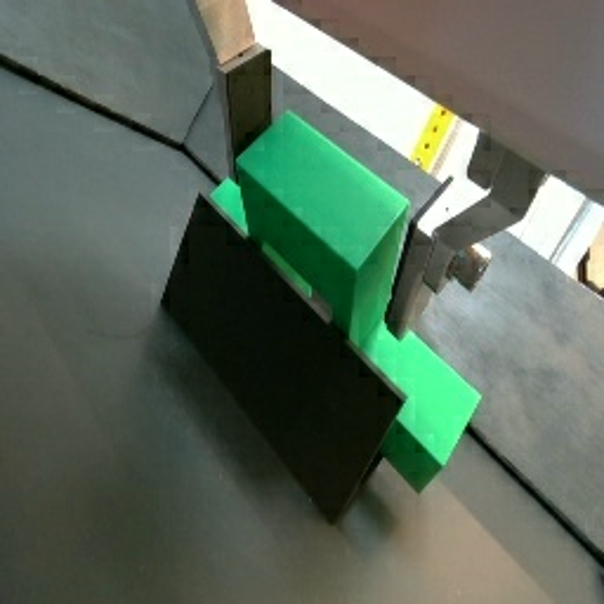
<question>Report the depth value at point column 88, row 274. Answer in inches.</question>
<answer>6.8</answer>
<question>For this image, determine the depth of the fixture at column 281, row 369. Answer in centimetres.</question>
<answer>15.7</answer>
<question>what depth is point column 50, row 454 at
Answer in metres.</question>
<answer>0.102</answer>
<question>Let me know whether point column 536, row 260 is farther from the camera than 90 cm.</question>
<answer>no</answer>
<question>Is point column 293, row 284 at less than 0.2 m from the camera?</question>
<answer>yes</answer>
